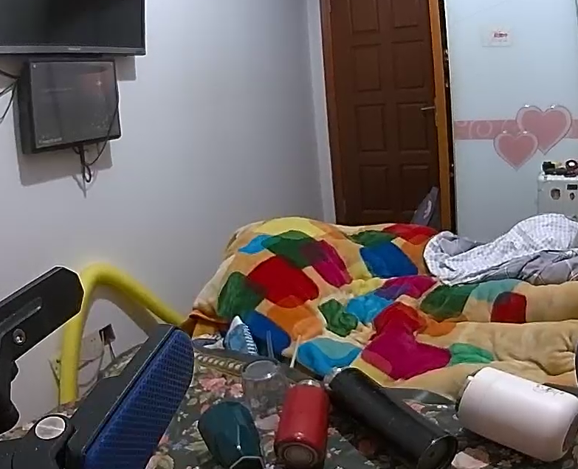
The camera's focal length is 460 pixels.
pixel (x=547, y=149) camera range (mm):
2003
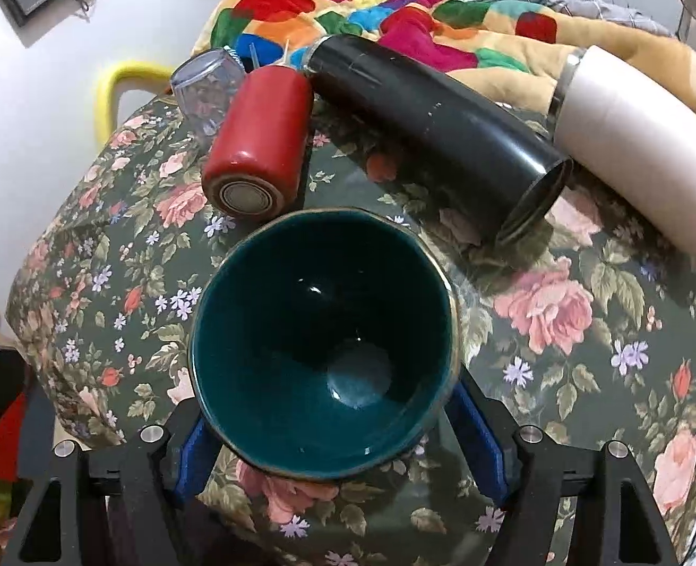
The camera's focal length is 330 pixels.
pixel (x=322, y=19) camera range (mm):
514
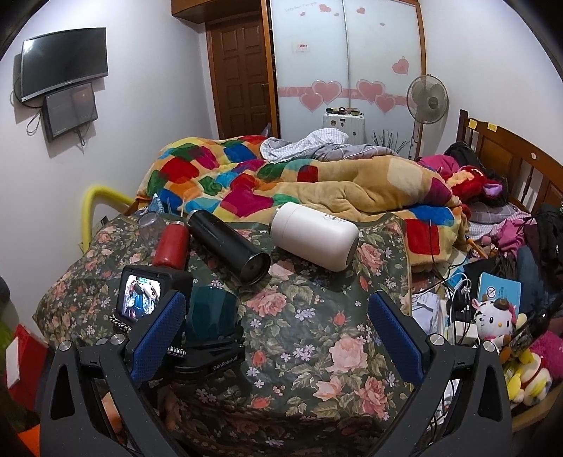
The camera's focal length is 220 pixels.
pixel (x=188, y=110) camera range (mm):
2117
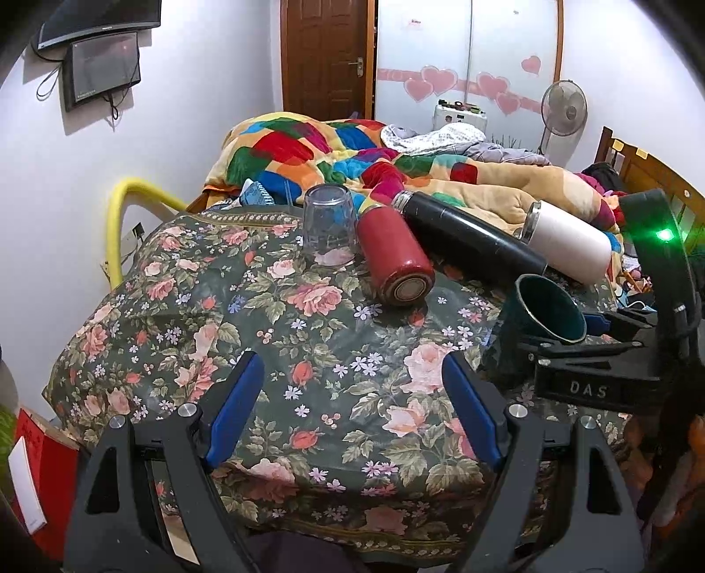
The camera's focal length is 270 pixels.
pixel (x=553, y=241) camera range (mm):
283
